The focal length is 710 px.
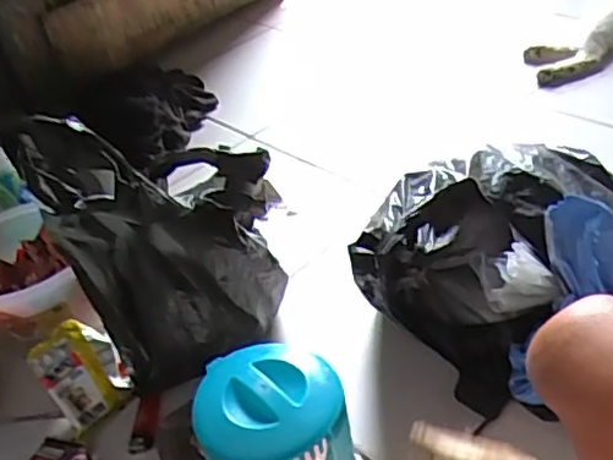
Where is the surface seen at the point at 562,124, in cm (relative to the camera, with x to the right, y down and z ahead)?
(37.1, -15.3, 102.0)

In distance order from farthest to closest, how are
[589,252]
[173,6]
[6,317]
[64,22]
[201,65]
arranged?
[201,65]
[173,6]
[64,22]
[6,317]
[589,252]

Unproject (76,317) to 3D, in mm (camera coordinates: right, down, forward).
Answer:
(-243, 93, 769)

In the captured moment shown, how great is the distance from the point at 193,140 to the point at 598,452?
82.5 centimetres

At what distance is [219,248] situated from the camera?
65.5 centimetres

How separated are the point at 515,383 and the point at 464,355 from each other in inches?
2.25

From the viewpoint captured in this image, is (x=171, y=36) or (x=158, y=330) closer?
(x=158, y=330)

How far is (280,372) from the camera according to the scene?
507mm

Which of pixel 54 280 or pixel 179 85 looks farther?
pixel 179 85

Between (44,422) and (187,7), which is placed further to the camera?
(187,7)

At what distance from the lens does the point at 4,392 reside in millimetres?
854

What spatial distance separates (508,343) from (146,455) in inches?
14.60

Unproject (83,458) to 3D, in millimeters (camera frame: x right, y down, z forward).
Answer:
(-213, 219, 697)

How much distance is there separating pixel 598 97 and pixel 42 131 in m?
0.82

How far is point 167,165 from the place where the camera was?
591 mm

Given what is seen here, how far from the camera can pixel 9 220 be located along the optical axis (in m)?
0.85

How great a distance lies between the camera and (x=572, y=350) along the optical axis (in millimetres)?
468

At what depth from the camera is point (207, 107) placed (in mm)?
1150

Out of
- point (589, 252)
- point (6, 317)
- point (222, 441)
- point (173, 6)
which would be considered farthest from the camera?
point (173, 6)

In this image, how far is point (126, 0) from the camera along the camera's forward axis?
45.83 inches

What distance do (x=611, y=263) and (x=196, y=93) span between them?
0.72 metres

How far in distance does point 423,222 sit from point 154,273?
244mm

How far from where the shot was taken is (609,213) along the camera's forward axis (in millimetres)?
640
